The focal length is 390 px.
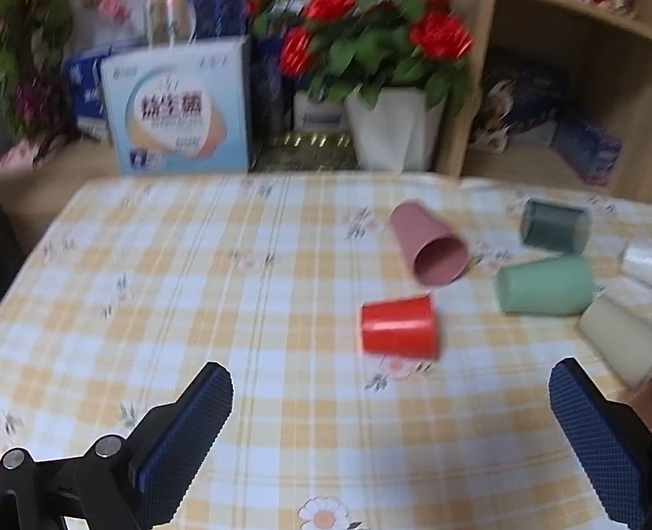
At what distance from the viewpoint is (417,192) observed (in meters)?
0.59

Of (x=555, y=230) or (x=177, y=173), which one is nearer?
(x=555, y=230)

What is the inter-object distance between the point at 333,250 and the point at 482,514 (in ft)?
1.14

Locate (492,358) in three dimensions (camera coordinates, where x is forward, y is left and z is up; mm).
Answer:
(372, -169, -98)

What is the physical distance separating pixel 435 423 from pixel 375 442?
57 millimetres

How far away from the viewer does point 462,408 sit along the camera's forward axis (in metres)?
0.33

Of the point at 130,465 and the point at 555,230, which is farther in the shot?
the point at 555,230

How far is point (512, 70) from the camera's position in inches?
26.28

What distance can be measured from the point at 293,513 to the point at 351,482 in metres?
0.06

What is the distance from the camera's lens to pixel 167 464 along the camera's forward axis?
76 millimetres

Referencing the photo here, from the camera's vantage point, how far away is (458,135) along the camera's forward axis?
1.850ft

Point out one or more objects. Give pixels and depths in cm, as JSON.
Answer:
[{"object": "yellow checked table", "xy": [212, 286], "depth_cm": 45.1}, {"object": "white pot", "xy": [397, 131], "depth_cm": 57.2}]

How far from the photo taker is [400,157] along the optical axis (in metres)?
0.61

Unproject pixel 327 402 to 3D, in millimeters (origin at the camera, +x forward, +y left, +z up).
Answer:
(343, 1, -124)

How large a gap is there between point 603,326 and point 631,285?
0.595 ft

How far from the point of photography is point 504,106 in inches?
28.35

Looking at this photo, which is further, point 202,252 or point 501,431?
point 202,252

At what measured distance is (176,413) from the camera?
87mm
